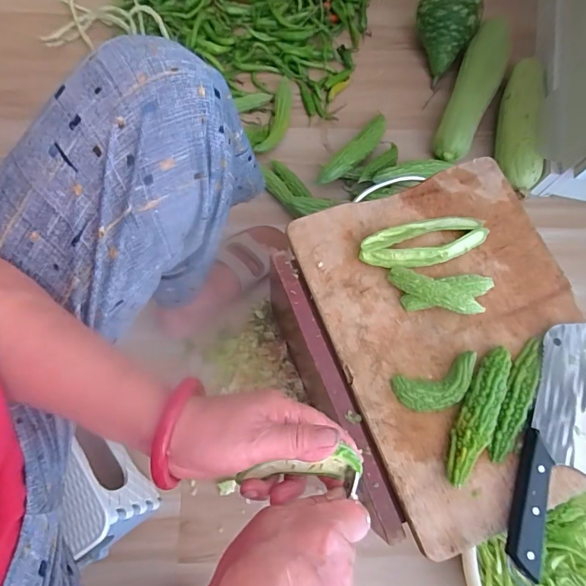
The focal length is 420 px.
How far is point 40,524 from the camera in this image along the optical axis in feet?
1.053

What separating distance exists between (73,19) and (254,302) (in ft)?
2.337

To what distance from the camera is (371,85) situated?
0.882 meters

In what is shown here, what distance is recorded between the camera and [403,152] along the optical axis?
859mm

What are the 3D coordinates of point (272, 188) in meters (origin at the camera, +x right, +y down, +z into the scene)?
(-0.037, -0.190, 0.773)

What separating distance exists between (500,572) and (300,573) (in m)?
0.478

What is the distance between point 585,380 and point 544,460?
0.108m

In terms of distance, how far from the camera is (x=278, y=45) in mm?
861

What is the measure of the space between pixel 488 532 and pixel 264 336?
0.407 m

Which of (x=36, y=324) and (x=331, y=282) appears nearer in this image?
(x=36, y=324)

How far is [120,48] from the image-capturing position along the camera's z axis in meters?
0.303

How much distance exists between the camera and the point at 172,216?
0.357 m

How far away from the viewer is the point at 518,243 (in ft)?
1.712

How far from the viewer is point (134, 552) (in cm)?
60.4

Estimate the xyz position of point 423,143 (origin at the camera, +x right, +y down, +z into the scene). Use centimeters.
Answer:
(26.1, -29.9, 85.3)

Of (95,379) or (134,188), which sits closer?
(95,379)

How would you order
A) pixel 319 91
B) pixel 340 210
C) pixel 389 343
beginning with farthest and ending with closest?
pixel 319 91
pixel 340 210
pixel 389 343

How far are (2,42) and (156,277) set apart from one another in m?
0.811

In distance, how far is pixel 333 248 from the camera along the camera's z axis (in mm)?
510

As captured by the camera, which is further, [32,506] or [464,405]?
[464,405]

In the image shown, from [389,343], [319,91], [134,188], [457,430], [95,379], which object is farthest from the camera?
[319,91]

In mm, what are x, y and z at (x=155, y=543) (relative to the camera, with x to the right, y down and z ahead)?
(-199, 364, 615)

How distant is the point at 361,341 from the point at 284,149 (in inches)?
19.16
